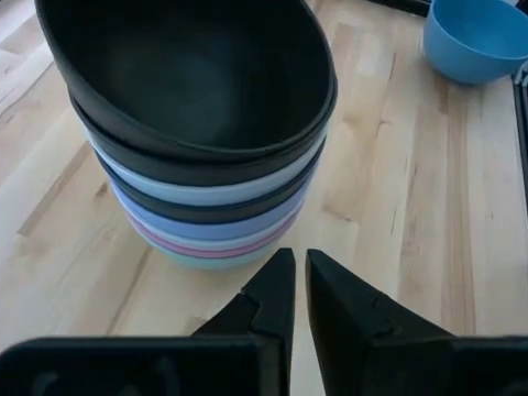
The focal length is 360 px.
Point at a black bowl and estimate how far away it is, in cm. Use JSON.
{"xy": [200, 77], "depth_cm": 23.4}
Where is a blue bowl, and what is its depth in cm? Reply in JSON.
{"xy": [481, 34], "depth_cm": 52.4}
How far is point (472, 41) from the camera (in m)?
0.531
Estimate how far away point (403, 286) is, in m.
0.345
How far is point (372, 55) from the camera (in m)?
0.518
